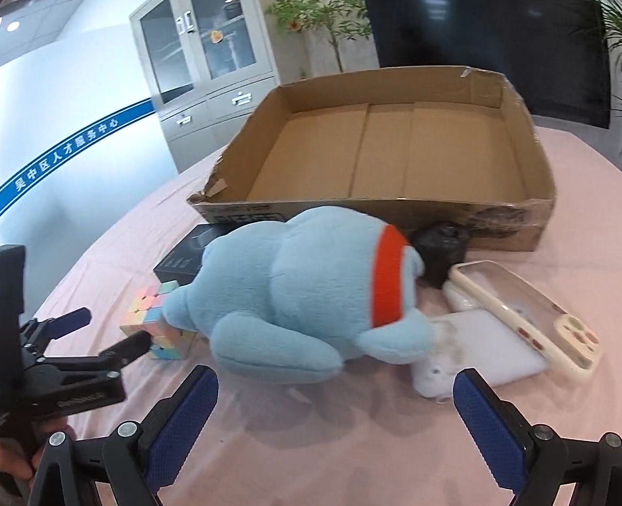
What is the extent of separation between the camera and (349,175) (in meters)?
0.383

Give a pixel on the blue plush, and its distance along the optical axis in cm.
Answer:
(303,292), 16.1 cm

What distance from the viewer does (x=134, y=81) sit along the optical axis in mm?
1149

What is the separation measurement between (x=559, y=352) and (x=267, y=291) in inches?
7.26

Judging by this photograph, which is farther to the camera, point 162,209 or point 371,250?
point 162,209

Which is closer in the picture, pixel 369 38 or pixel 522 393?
pixel 522 393

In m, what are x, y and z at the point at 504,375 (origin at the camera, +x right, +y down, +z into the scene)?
(0.115, 0.070, 0.134)

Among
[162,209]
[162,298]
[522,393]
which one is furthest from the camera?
[162,209]

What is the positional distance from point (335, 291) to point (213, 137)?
137.6 cm

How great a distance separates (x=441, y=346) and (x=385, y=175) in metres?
0.258

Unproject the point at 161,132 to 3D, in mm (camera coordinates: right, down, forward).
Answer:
(-843, -692, 1384)

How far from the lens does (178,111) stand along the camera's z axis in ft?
4.144

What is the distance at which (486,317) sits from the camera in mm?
166

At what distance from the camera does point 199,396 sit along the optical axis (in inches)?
3.57

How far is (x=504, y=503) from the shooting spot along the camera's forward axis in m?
0.087

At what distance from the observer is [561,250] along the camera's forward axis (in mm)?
228

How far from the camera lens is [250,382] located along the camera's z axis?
20.4cm

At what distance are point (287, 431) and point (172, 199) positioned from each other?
2.183ft
